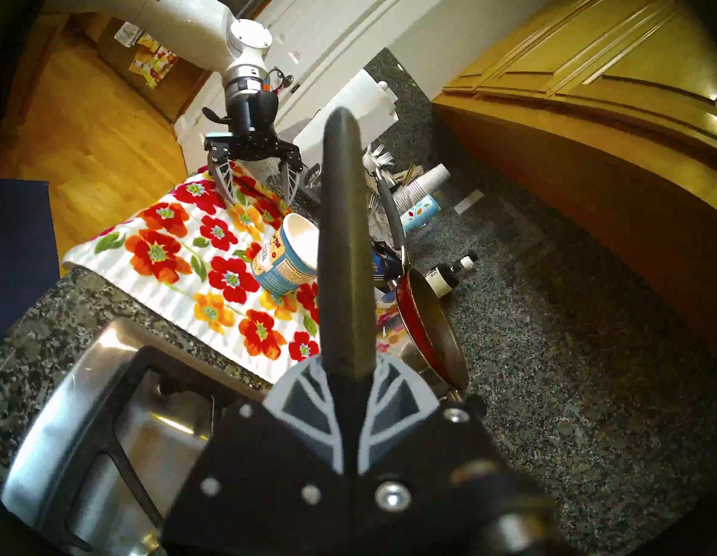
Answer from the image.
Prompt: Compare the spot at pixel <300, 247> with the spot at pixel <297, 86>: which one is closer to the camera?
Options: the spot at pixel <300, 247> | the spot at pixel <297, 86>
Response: the spot at pixel <300, 247>

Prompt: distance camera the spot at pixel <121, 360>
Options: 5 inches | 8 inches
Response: 8 inches

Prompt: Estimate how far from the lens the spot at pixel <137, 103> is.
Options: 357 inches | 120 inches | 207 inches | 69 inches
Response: 69 inches

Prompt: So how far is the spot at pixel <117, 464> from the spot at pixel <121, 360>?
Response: 3 inches.

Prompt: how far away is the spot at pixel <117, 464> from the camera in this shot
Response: 6 inches.

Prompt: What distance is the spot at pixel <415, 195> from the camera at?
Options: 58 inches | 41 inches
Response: 41 inches

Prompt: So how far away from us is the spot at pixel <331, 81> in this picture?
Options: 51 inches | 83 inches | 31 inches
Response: 51 inches

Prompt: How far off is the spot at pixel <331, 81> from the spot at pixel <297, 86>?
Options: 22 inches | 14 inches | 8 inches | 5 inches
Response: 8 inches

